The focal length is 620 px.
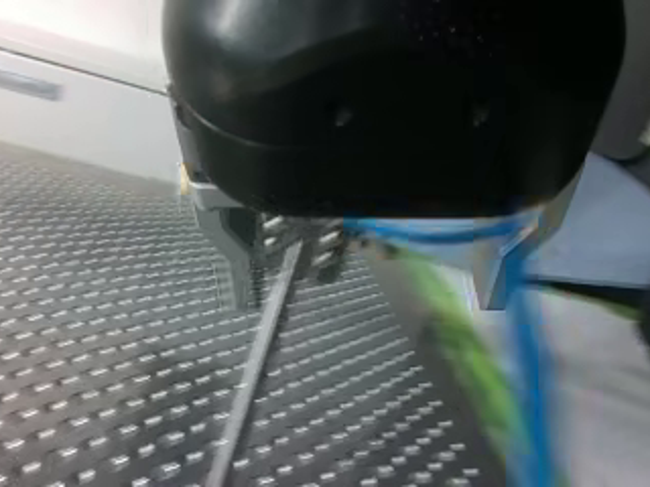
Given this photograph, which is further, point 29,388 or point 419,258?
point 419,258

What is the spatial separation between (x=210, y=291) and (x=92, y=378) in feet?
0.457

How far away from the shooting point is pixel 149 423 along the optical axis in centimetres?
27.1

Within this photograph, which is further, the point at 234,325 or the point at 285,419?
the point at 234,325

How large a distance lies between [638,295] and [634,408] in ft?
1.091

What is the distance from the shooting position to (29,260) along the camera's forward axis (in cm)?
38.5

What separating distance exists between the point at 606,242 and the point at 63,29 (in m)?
0.956

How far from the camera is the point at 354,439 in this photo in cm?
30.6

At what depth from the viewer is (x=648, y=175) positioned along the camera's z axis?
1077mm

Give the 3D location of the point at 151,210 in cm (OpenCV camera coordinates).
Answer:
(-15.3, -2.9, 54.7)

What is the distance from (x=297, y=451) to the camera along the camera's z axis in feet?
0.929

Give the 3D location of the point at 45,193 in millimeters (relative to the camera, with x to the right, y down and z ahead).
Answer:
(-227, -40, 507)

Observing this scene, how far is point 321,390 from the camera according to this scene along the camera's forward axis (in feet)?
1.120

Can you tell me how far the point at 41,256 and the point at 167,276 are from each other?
0.259 ft

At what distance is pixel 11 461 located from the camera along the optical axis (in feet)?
0.745

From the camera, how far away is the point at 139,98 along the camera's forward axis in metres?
1.064

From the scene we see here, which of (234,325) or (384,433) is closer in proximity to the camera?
(384,433)
